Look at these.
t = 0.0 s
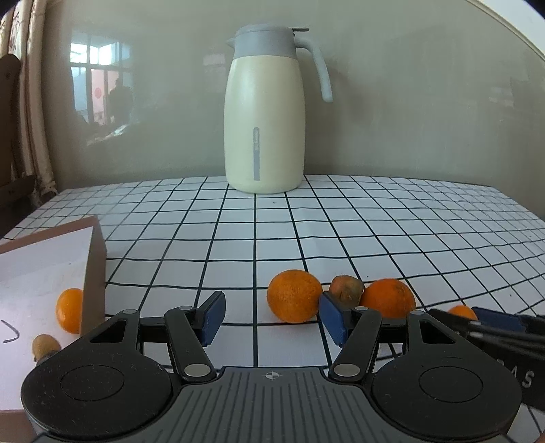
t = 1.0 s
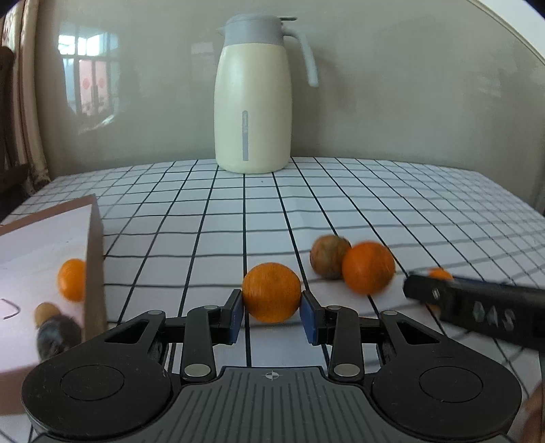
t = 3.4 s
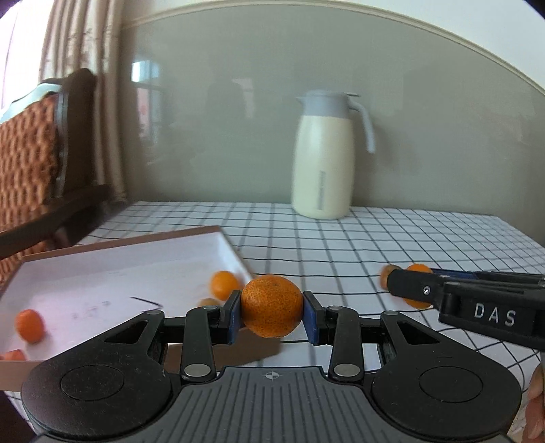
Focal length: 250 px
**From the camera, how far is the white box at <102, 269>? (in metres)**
0.309 meters.

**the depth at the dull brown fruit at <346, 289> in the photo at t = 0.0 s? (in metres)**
0.168 meters.

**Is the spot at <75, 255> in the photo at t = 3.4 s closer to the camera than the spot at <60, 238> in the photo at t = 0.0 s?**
No.

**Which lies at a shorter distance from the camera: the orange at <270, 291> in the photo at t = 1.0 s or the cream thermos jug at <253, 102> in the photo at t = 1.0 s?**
The orange.

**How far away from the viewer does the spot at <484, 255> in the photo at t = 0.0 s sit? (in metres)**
0.244 meters.

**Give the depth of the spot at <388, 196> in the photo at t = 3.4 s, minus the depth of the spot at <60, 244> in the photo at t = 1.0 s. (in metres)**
0.419 meters.

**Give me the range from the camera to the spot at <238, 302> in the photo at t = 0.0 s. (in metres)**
0.196 meters.

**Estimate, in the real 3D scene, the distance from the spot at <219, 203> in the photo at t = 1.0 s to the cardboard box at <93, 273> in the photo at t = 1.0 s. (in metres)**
0.189 meters.

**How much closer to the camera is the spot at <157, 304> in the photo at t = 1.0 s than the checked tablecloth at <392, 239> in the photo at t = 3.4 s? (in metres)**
0.281 meters.

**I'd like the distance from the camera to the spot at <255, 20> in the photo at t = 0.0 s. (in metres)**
0.360 meters.

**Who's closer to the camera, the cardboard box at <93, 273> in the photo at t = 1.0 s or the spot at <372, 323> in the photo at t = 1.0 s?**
The spot at <372, 323> in the photo at t = 1.0 s.

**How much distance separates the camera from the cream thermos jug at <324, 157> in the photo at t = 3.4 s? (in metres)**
0.480 meters.

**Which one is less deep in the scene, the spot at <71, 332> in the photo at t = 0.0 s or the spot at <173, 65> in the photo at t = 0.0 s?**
The spot at <71, 332> in the photo at t = 0.0 s.

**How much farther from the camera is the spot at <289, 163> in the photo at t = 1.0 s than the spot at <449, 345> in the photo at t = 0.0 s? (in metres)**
0.396 meters.

